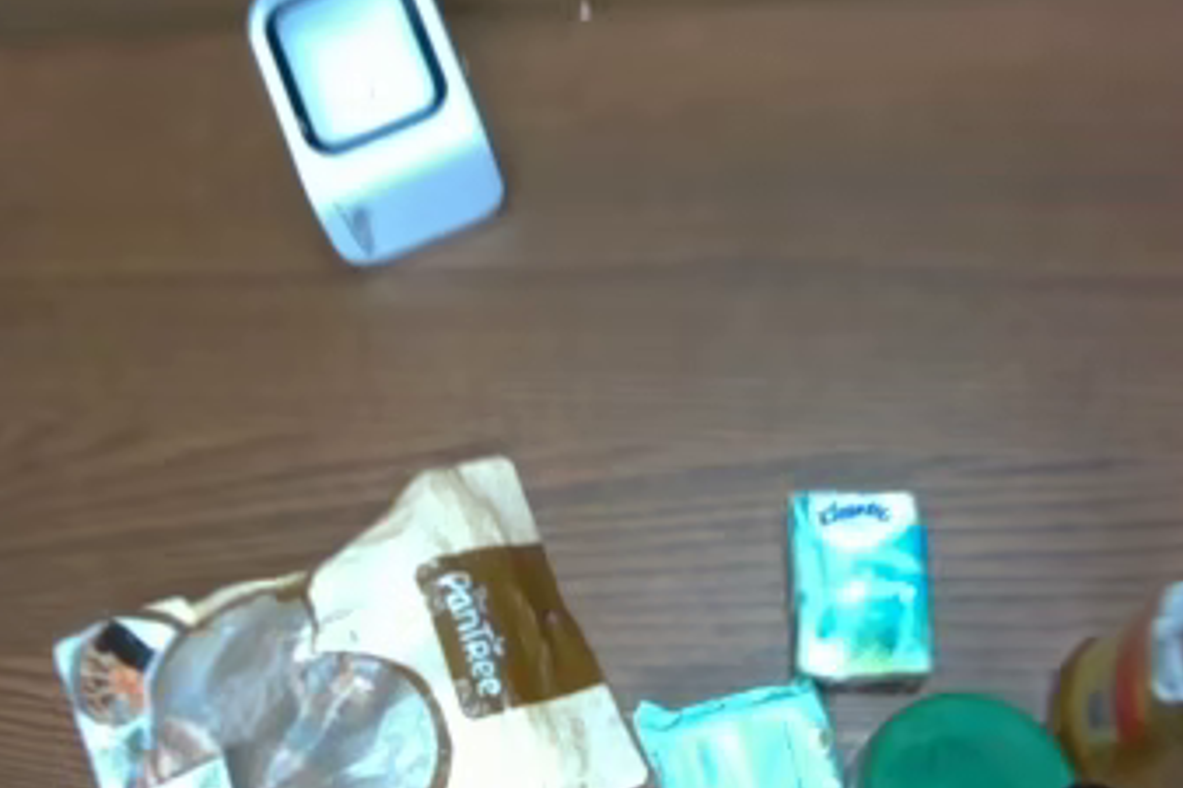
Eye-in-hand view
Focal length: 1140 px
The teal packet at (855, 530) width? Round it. 2 inches
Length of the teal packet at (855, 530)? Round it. 3 inches
